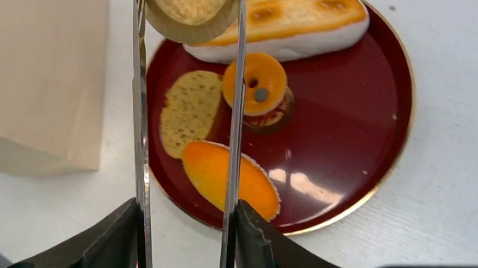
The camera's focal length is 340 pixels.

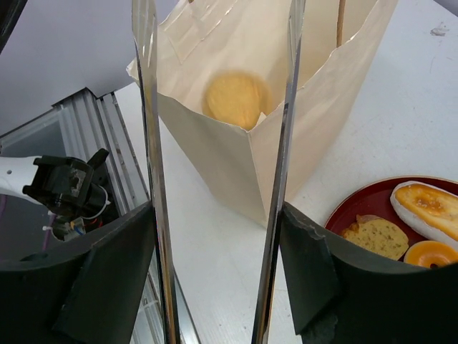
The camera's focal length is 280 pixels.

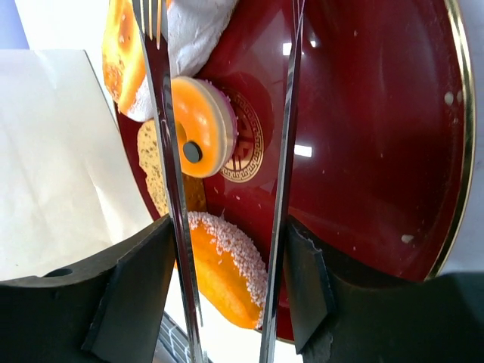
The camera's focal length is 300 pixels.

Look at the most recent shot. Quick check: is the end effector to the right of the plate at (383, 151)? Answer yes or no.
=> no
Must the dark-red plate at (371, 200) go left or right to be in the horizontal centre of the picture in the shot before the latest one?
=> left
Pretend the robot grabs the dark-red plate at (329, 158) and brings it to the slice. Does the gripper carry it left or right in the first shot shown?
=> left
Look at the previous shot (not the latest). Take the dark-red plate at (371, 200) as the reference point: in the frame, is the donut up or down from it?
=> down
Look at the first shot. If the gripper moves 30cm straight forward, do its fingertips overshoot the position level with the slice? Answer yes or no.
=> yes
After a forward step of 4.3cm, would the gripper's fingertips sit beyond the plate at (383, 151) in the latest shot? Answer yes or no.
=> yes
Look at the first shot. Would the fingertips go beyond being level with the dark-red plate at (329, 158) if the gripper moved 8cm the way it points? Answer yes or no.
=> no
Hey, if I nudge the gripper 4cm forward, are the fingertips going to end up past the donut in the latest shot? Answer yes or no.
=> no
